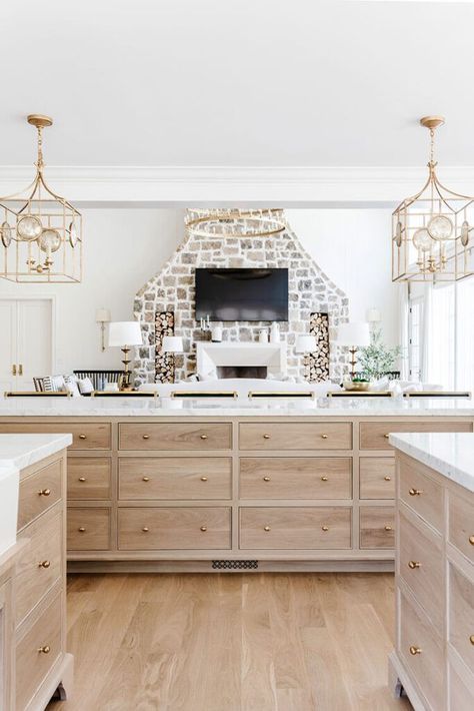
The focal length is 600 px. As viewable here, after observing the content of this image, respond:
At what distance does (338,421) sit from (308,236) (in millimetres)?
8614

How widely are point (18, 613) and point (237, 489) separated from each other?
1794 millimetres

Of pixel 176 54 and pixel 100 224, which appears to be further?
pixel 100 224

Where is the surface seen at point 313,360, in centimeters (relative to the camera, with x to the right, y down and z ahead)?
(138, 8, 1076)

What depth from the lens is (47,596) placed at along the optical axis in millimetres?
1937

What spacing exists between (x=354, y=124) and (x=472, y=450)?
2.55 meters

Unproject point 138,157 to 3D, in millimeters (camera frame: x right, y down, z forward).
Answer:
(-714, -1431, 4320)

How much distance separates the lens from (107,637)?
2.59 m

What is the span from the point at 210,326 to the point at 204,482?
24.7 feet

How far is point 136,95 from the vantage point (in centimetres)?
329

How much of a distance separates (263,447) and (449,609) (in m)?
1.79

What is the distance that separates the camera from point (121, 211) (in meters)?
11.3

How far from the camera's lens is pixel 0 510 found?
4.53 feet

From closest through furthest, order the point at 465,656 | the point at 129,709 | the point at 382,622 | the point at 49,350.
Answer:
the point at 465,656
the point at 129,709
the point at 382,622
the point at 49,350

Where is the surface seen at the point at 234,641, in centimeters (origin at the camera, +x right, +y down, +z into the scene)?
(-1, 122, 255)

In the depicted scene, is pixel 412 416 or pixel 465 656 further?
pixel 412 416

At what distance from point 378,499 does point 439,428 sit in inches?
20.5

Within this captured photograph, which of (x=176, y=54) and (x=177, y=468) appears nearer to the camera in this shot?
(x=176, y=54)

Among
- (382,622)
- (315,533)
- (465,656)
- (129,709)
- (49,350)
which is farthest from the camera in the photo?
(49,350)

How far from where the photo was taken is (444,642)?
1.62 m

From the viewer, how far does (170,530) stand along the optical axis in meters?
3.32

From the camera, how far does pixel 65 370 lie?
10891 millimetres

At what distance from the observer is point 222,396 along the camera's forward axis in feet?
14.1
